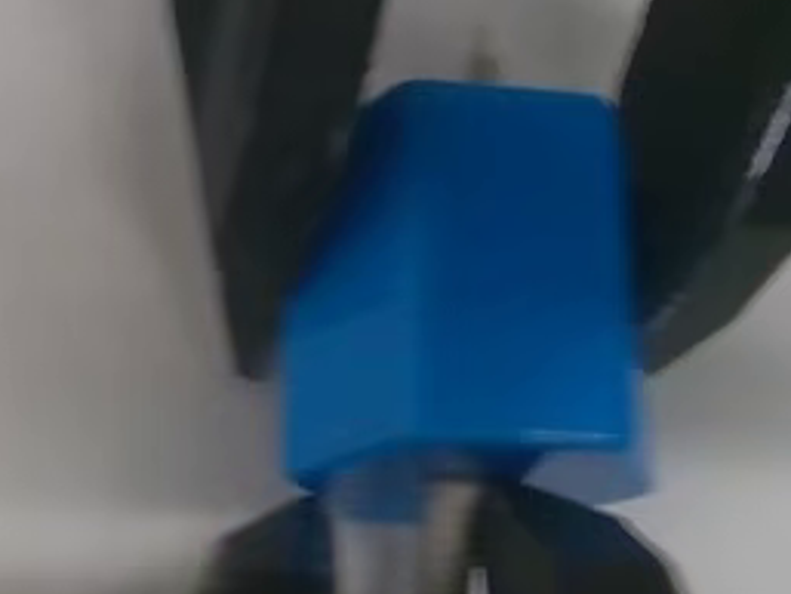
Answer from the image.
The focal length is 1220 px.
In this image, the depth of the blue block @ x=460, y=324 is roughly 0.085 m.
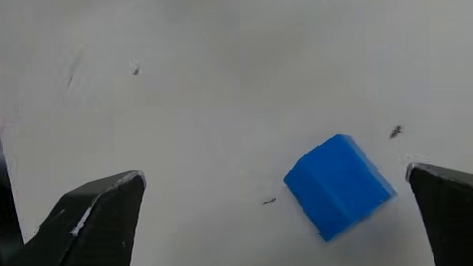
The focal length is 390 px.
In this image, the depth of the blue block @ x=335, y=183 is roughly 0.132 m.
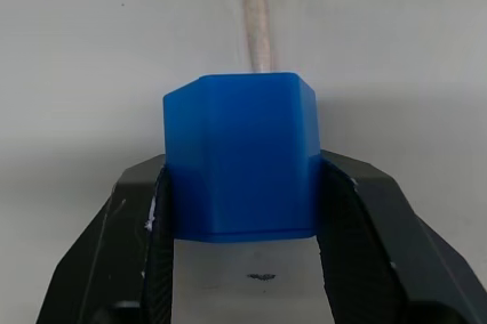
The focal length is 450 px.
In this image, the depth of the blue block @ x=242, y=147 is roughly 0.080 m.
